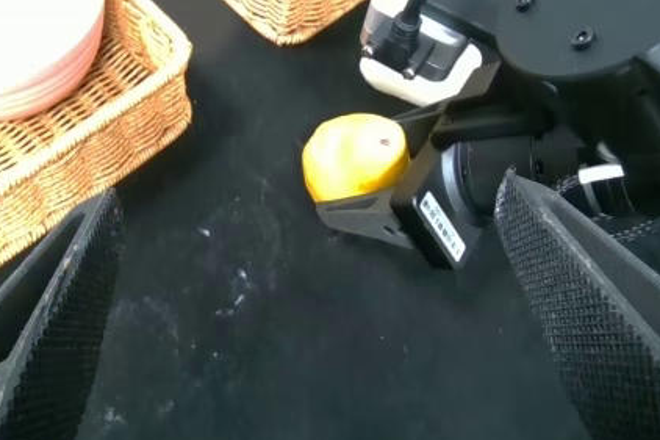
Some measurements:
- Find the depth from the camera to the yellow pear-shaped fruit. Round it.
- Depth: 0.29 m.
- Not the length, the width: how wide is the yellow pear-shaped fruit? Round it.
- 0.06 m wide.
